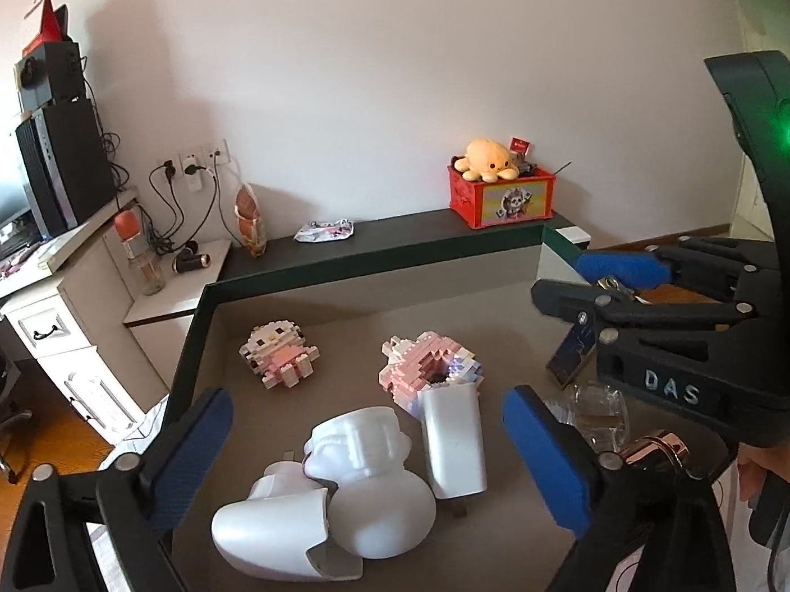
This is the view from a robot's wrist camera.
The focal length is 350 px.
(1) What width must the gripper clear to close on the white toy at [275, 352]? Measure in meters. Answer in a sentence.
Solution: In reality, the white toy at [275, 352] is 0.043 m wide.
